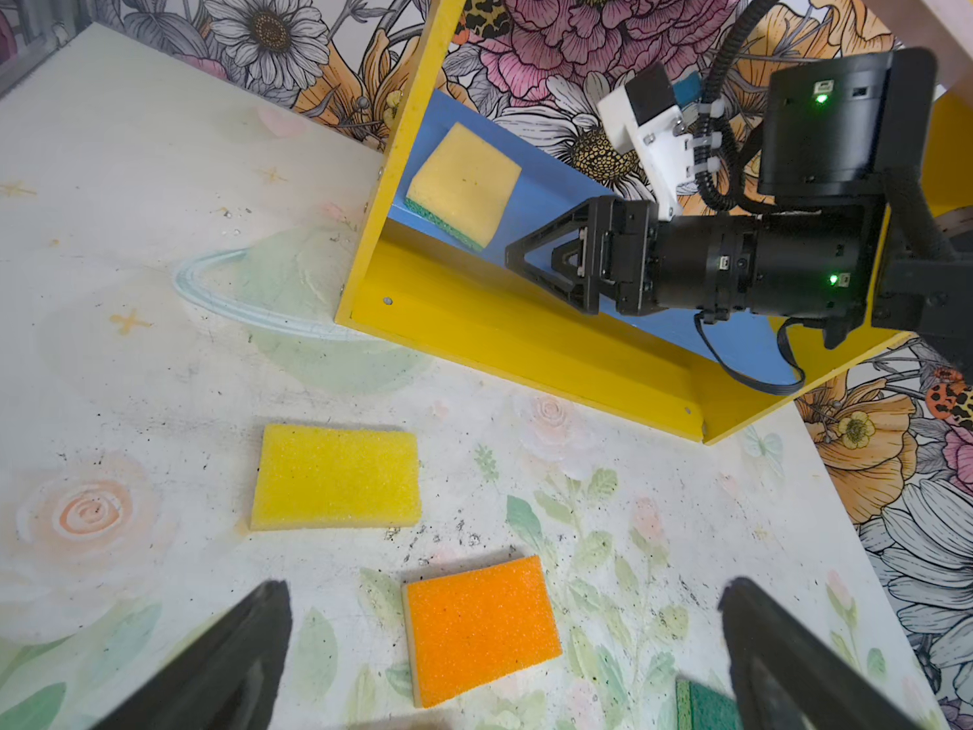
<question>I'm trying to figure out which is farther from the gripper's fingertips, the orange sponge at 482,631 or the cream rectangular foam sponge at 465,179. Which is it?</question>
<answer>The cream rectangular foam sponge</answer>
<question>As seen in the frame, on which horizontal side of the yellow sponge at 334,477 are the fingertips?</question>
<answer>Right</answer>
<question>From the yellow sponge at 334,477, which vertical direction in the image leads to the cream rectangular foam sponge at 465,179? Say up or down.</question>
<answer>Up</answer>
